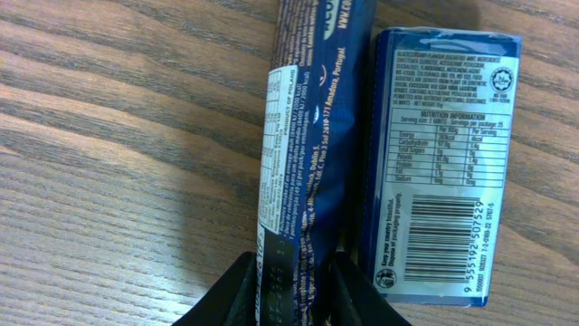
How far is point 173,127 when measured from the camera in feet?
0.329

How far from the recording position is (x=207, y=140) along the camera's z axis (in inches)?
3.98

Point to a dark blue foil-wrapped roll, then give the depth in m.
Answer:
(311, 136), 0.073 m

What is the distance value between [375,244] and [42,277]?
117 mm

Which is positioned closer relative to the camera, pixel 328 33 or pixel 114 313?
pixel 328 33

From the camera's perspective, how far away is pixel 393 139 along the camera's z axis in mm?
80

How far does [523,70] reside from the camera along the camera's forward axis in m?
0.102

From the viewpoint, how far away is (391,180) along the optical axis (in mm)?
81

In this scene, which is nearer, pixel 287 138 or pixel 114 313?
pixel 287 138

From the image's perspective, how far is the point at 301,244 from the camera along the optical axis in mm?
74

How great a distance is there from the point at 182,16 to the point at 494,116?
0.328 feet

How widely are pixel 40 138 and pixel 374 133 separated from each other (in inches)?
4.34

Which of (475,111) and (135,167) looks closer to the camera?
(475,111)

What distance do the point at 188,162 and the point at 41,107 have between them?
0.053 m

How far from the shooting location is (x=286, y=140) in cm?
7.4

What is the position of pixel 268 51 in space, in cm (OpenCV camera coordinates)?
(-0.8, -3.8, 9.9)

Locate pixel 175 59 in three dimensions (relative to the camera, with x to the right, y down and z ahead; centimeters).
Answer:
(-3.9, -3.5, 9.8)

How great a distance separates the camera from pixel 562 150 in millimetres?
106
